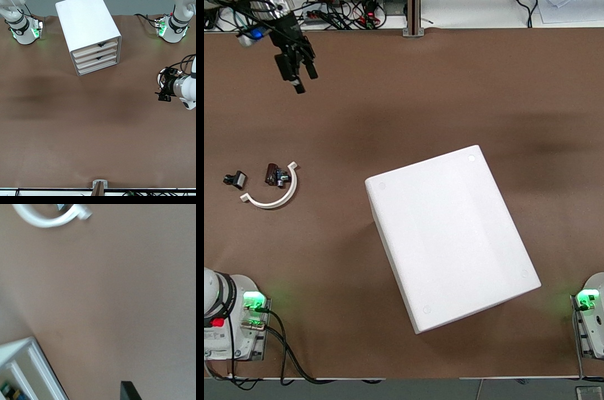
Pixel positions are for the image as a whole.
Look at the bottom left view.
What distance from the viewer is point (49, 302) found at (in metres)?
0.48

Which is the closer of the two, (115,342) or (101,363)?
(115,342)

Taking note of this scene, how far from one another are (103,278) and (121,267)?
0.04 m

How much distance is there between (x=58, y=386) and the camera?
56.3 cm

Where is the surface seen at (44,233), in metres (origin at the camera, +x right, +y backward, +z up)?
(-0.104, -0.422, 0.134)

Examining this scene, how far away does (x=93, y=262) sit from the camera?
40.7 centimetres

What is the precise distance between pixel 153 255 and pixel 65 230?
0.16m

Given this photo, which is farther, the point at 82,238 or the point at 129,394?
the point at 82,238

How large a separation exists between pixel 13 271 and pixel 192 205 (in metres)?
0.37

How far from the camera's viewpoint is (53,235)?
0.41 m

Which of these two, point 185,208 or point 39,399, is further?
point 39,399

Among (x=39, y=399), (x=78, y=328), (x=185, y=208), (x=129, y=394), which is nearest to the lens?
(x=129, y=394)

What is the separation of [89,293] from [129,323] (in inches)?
3.74

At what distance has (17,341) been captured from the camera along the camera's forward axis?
55.1cm

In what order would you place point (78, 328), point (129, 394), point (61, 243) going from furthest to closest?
point (78, 328), point (61, 243), point (129, 394)

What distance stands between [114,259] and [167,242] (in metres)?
0.09

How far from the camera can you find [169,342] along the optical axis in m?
0.41

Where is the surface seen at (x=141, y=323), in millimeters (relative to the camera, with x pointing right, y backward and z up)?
(79, -416, -39)

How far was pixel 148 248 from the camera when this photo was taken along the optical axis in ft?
1.19

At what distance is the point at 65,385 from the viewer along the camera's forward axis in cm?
56.7

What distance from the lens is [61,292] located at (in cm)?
45.9

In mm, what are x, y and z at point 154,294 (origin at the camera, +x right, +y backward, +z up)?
(95, -387, 13)

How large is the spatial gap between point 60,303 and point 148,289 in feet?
0.62
